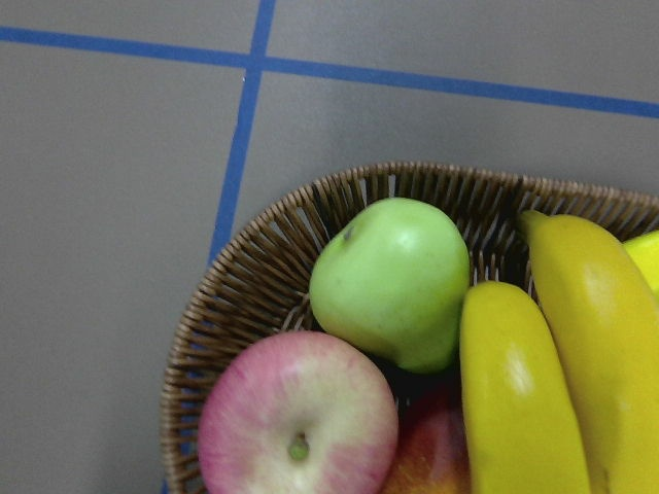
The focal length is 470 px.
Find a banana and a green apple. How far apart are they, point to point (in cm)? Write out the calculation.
Banana: at (525, 447), depth ~ 15.1 cm
Green apple: at (389, 280), depth ~ 19.7 cm
Offset across the image ~ 6.2 cm
Depth offset = 19.7 - 15.1 = 4.6 cm
Total distance = sqrt(offset across the image**2 + depth offset**2) = sqrt(6.2**2 + 4.6**2) = 7.7 cm
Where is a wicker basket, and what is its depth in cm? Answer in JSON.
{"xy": [250, 295], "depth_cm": 24.2}
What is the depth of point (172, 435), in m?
0.20
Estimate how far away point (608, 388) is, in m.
0.15
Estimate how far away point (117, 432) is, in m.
0.25
